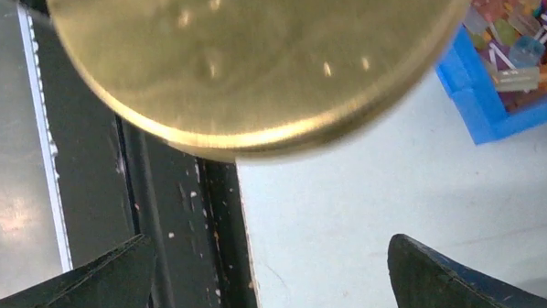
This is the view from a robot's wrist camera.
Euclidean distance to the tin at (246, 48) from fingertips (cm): 9.3
